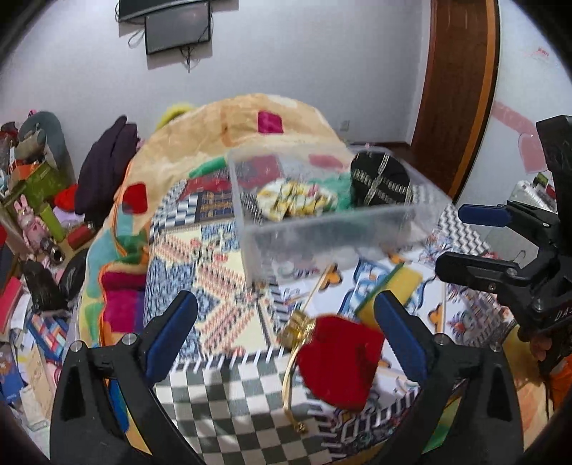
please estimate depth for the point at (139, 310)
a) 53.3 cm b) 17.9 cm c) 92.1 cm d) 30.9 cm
d
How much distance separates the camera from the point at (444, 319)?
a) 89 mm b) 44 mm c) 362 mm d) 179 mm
d
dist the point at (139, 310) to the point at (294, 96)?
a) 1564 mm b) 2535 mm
a
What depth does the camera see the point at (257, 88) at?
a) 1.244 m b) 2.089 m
a
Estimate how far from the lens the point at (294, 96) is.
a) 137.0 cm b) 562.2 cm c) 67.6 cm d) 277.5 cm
a
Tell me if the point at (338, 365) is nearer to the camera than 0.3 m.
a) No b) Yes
b
